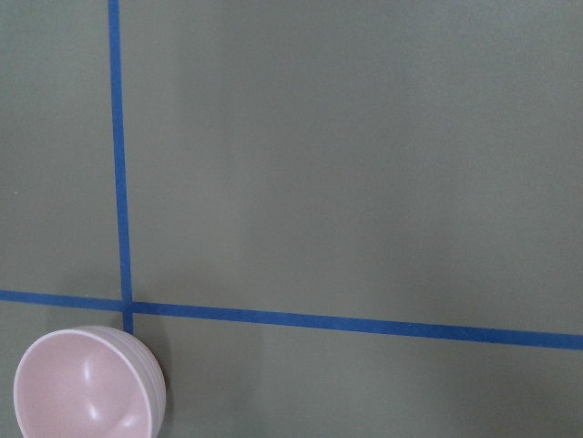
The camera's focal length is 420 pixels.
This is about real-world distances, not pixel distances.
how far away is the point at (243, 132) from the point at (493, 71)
Somewhere around 0.176 m.

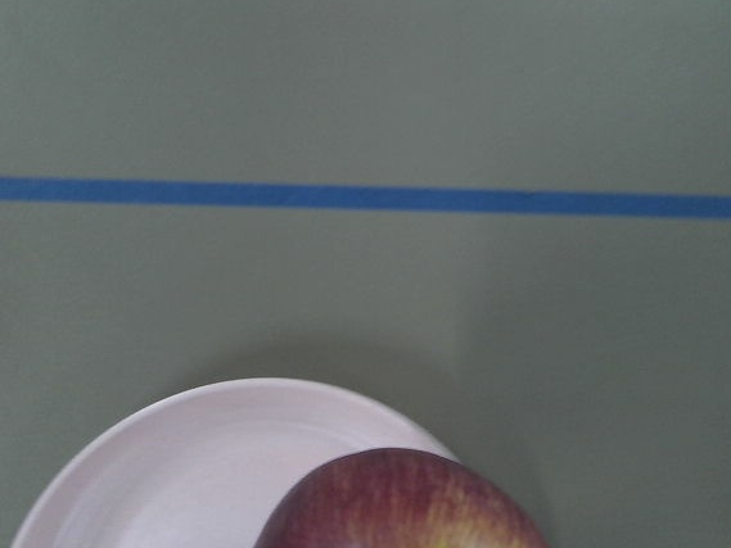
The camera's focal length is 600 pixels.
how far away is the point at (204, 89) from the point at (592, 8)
Somewhere around 0.176 m.

